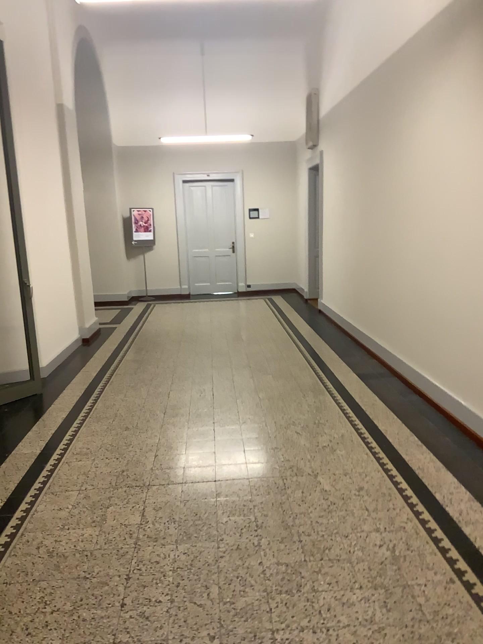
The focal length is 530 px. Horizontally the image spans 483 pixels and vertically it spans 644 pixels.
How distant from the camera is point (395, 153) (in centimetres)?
491

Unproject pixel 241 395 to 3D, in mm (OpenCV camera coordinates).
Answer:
(9, 703, 4680)

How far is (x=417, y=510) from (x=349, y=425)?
120 centimetres

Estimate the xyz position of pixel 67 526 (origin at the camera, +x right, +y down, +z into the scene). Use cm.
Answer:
(-90, 110, 277)

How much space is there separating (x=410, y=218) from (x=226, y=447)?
2.52 meters

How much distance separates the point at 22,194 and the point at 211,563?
361cm

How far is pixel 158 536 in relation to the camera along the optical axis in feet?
8.68

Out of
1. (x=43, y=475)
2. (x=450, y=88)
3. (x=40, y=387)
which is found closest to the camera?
(x=43, y=475)

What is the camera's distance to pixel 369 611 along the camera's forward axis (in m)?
2.10

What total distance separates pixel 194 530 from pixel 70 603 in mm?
677

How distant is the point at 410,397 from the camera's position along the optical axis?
440 cm

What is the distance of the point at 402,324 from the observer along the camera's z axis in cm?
480

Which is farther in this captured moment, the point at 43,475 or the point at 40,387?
the point at 40,387

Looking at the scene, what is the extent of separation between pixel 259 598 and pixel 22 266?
3.64 m

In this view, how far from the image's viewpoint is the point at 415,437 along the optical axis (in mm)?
3654

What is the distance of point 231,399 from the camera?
15.0 ft

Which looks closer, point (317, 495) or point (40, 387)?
point (317, 495)

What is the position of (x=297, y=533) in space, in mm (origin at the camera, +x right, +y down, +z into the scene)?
(279, 1079, 2633)

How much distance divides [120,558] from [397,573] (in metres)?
1.25

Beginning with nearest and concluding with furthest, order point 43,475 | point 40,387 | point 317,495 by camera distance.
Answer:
point 317,495 < point 43,475 < point 40,387

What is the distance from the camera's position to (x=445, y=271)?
159 inches

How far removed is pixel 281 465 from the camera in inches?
132
